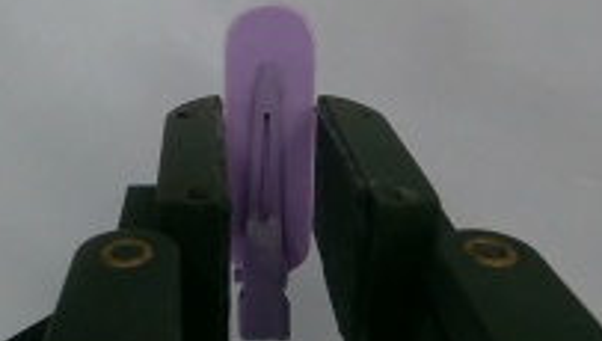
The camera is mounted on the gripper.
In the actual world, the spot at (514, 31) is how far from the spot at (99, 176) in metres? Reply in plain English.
A straight line from the spot at (514, 31) to the spot at (99, 176) would be 0.105 m long.
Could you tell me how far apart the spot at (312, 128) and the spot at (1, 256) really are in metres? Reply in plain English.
The direct distance between the spot at (312, 128) and the spot at (1, 256) works out to 0.100 m.
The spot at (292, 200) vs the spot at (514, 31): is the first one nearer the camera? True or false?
true
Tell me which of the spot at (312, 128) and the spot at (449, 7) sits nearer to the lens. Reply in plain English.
Checking the spot at (312, 128) against the spot at (449, 7), the one with less depth is the spot at (312, 128).
